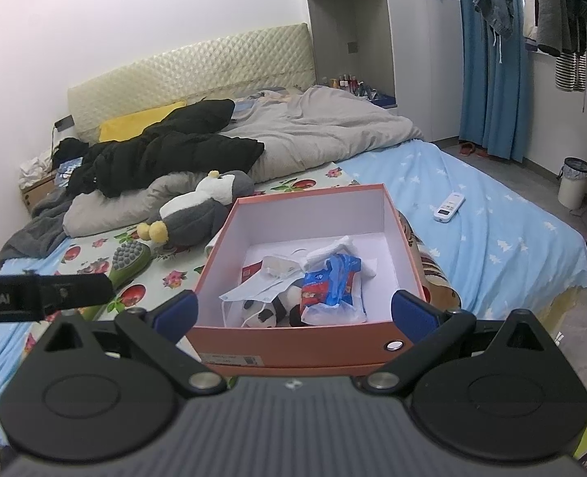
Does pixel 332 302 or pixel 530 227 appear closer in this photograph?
pixel 332 302

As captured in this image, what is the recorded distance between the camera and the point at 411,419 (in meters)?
0.045

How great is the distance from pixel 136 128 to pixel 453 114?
7.829ft

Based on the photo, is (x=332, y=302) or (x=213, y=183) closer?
(x=332, y=302)

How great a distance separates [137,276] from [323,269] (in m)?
0.437

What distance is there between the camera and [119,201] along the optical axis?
87.4 centimetres

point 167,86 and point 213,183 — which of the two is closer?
point 213,183

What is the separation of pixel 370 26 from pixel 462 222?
1.873 m

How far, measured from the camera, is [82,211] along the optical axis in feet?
2.824

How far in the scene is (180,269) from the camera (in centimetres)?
65.0

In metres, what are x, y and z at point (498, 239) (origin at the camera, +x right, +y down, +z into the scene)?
(0.437, 0.008, 0.540)

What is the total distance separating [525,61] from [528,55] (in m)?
0.070

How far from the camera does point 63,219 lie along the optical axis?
90.0 centimetres

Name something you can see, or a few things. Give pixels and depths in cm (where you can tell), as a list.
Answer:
- remote [449,207]: 66.0 cm
- face mask [256,291]: 47.7 cm
- green long-handled brush [129,260]: 63.6 cm
- small panda plush [260,313]: 44.6 cm
- open orange box [407,254]: 41.7 cm
- blue packet [331,283]

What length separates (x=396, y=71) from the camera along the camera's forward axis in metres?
1.756

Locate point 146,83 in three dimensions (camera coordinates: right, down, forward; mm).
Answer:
(-1011, -1044, 1703)

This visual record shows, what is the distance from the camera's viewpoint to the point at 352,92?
1.988m

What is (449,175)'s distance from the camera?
0.794m
